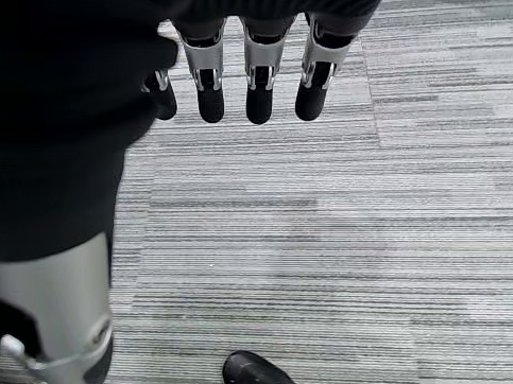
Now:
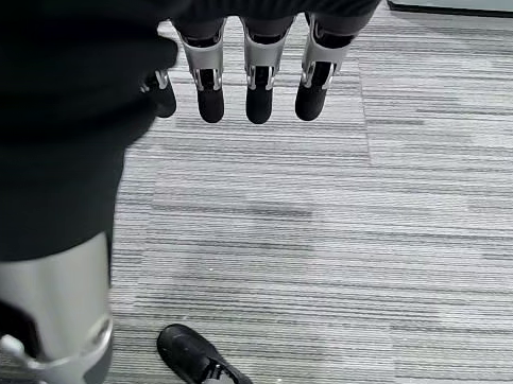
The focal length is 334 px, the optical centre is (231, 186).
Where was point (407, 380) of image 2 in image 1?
[433, 381]
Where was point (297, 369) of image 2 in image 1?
[307, 370]
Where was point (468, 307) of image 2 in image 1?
[502, 296]
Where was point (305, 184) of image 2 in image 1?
[309, 171]
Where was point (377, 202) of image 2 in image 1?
[389, 185]
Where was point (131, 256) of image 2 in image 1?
[129, 255]
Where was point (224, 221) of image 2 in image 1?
[224, 215]
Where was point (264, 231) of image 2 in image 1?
[267, 223]
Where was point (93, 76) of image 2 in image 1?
on the gripper
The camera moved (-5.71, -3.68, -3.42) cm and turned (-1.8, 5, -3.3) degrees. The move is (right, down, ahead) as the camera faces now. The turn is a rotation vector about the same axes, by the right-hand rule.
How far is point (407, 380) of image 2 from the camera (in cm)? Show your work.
Match in image 1: (433, 381)
Lens distortion: small
Without the rotation = (433, 381) rotated by (1.8, -5, 3.3) degrees = (382, 369)
Shift in x = 382 - 407 = -25 px
Pixels from centre = 382 - 231 = 151 px
Depth = (focal length * move right - pixels from centre * move ahead) / shift = (334 * (-5.71) - 151 * (-3.42)) / (-25) = (-1907.14 - (-516.42)) / (-25) = -1390.72 / (-25) = 55.6 cm
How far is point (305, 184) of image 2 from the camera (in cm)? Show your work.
Match in image 1: (309, 171)
Lens distortion: small
Without the rotation = (309, 171) rotated by (1.8, -5, 3.3) degrees = (280, 164)
Shift in x = 280 - 305 = -25 px
Pixels from centre = 280 - 231 = 49 px
Depth = (focal length * move right - pixels from centre * move ahead) / shift = (334 * (-5.71) - 49 * (-3.42)) / (-25) = (-1907.14 - (-167.58)) / (-25) = -1739.56 / (-25) = 69.6 cm
